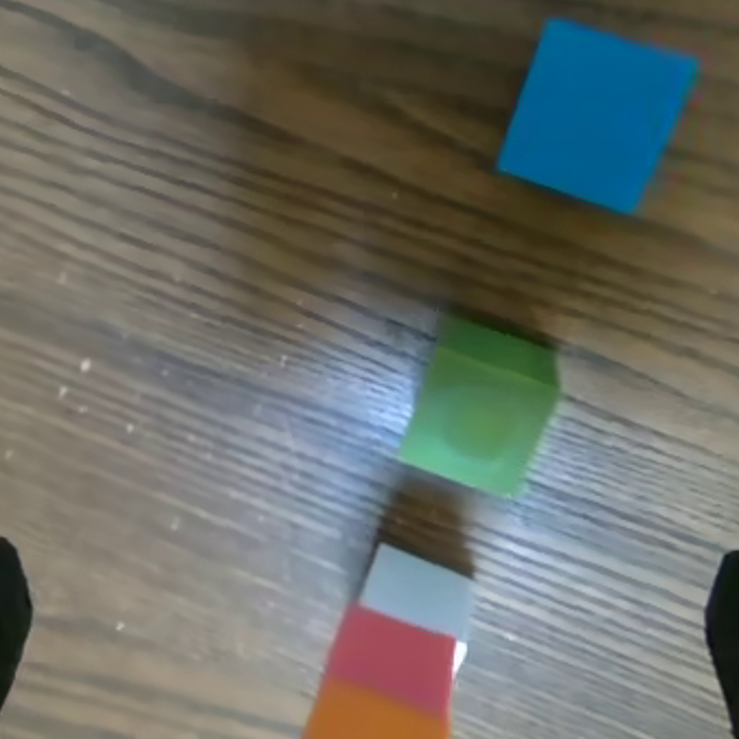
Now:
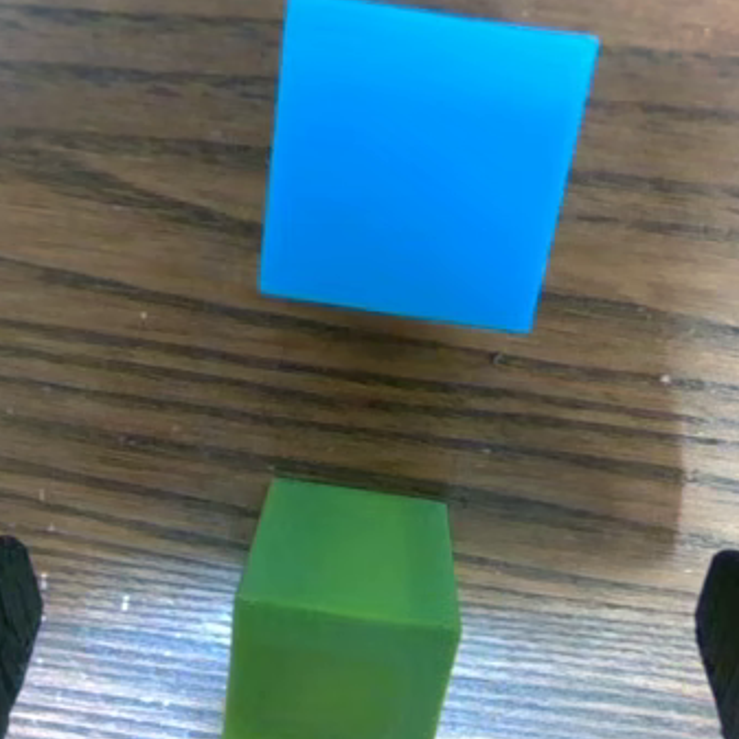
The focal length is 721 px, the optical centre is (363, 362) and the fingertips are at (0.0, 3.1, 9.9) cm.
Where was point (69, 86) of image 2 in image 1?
[391, 53]
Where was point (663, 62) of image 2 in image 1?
out of view
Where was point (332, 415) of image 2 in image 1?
[495, 280]
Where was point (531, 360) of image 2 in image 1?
[628, 265]
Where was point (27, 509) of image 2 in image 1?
[287, 310]
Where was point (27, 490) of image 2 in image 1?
[291, 297]
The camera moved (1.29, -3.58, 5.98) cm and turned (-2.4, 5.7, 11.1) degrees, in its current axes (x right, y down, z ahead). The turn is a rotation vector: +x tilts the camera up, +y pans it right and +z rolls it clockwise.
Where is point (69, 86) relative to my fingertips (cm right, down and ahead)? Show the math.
Match in image 1: (391, 53)
Lens distortion: small
Without the rotation = (391, 53) rotated by (2.4, -5.7, -11.1) degrees = (255, 22)
Parallax in x = 255 − 69 = 186 px
Pixels from centre = 255 − 363 = -108 px
Depth = (focal length × move right − pixels from centre × move ahead) / parallax = (721 × 1.29 − (-108) × 5.98) / 186 = (930.09 − (-645.84)) / 186 = 1575.93 / 186 = 8.5 cm
Right of the camera = (x − centre x) × depth / focal length = (69 − 363) × 8.5 / 721 = -3.5 cm
Down from the camera = (y − centre y) × depth / focal length = (86 − 362) × 8.5 / 721 = -3.3 cm
From the fingertips = (right, down, depth) − fingertips = (-3.5, -3.3, 8.5) − (0.0, 3.1, 9.9) = (-3.5, -6.4, -1.4) cm
If I closed now, would that point be between the fingertips? no
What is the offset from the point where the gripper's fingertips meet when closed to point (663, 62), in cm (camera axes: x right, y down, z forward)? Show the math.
Match in image 1: out of view, so can't triangulate
Depth ≈ 8.4 cm
Right of the camera = (x − centre x) × depth / focal length = (663 − 363) × 8.4 / 721 = 3.5 cm
Down from the camera = (y − centre y) × depth / focal length = (62 − 362) × 8.4 / 721 = -3.5 cm
From the fingertips = (right, down, depth) − fingertips = (3.5, -3.5, 8.4) − (0.0, 3.1, 9.9) = (3.5, -6.6, -1.5) cm
If I closed now, would that point be between the fingertips? no
